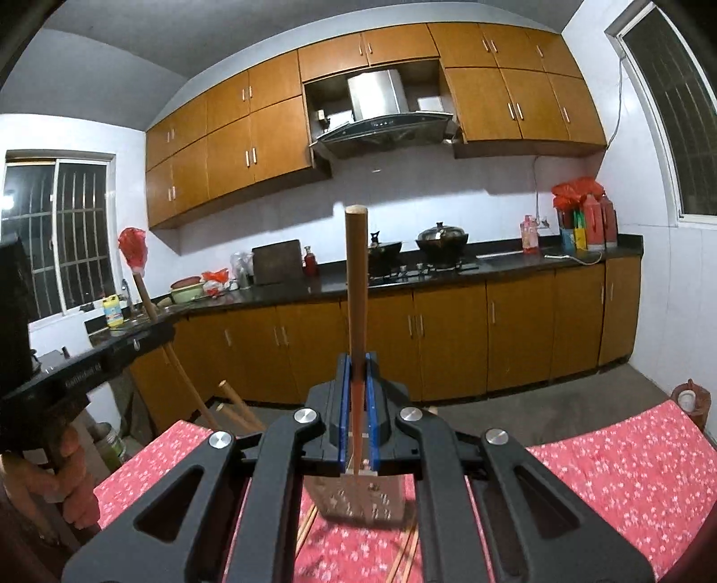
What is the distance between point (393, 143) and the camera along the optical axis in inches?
64.43

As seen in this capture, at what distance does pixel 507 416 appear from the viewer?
4.061 feet

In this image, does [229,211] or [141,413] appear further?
[229,211]

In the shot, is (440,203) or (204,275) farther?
(204,275)

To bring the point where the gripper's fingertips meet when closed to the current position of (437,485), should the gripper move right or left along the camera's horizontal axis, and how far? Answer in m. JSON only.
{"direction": "right", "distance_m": 0.018}

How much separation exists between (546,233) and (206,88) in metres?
2.929

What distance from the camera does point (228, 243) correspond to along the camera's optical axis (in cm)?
218.4

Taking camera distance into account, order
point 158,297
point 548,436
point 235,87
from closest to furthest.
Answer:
point 548,436
point 235,87
point 158,297

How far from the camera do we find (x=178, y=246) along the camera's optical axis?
90.61 inches

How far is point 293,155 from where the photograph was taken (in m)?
1.548

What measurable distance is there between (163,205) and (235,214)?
67.4 cm

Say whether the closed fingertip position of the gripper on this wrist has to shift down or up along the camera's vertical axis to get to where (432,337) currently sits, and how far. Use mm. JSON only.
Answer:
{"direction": "down", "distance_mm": 206}

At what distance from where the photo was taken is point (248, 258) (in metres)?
2.036

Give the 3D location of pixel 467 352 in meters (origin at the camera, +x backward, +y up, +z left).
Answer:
(-1.389, -0.329, -0.590)

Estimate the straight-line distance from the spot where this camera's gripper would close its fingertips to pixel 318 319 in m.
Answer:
1.400

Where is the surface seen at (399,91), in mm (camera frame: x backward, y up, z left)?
(-1395, 1253, -264)

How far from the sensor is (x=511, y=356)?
1344mm

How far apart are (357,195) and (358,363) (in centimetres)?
192.9

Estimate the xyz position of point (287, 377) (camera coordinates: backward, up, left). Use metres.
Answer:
(-1.638, -0.538, 0.438)

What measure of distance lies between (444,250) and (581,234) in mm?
1044

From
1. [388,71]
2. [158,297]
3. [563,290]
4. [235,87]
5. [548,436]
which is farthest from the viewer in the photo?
[158,297]

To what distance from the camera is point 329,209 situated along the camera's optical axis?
1959 mm

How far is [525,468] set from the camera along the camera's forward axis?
2.02 inches

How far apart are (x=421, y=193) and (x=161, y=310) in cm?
217.9

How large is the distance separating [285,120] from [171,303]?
1779 millimetres

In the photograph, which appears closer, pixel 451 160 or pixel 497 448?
pixel 497 448

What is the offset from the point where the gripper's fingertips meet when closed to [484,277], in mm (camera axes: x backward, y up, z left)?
(-1163, 107, -635)
